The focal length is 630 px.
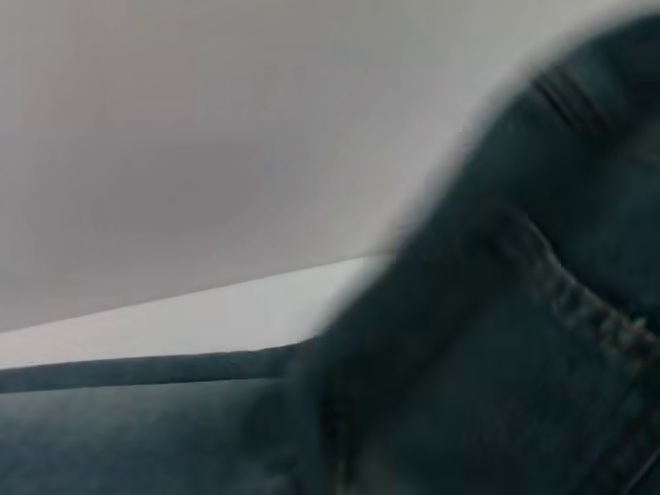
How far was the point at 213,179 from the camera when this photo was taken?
0.314m

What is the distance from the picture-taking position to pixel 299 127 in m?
0.320

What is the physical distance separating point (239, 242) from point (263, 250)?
18mm

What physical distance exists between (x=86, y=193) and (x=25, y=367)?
90 millimetres

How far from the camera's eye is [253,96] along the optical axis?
29.4cm

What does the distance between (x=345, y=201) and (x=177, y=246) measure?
10.3cm

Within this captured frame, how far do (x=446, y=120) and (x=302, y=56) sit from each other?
0.113 meters

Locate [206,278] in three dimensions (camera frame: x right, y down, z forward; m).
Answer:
(-0.066, 0.016, 0.357)

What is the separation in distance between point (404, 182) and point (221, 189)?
123 mm

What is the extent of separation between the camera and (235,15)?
0.866 ft

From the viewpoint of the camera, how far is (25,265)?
29.5cm

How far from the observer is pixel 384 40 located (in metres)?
0.310

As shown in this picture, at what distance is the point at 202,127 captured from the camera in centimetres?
29.2

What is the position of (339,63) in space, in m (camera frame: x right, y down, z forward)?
(0.008, -0.091, 0.306)

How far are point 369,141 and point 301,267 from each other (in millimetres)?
91

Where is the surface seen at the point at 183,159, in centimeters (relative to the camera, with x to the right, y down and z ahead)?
(-6.6, -4.3, 29.8)

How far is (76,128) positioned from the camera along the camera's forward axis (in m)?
0.264

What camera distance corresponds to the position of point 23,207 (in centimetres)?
27.6
